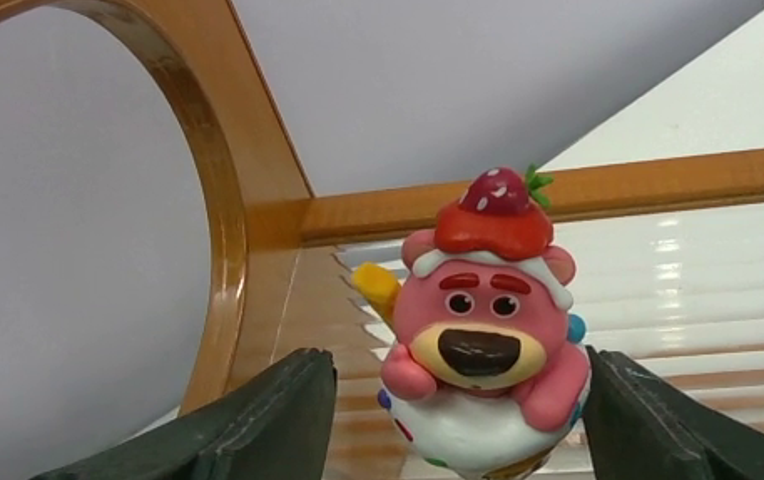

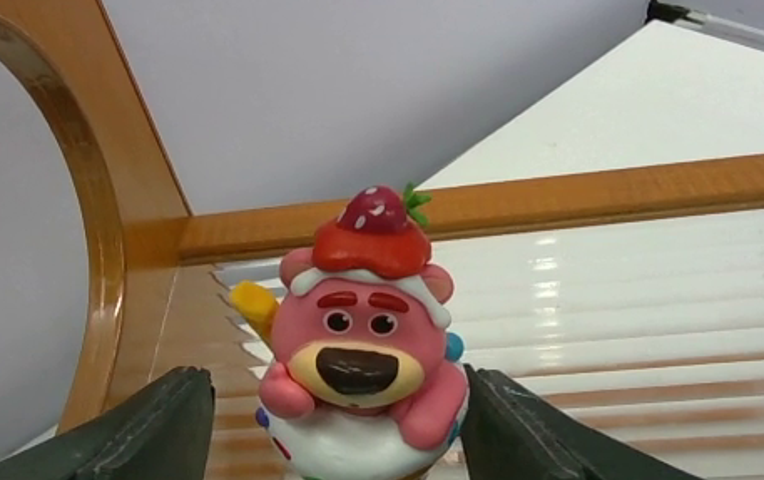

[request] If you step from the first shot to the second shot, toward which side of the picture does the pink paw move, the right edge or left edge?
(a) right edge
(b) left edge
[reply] (b) left edge
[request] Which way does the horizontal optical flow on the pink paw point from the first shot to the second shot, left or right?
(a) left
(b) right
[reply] (a) left
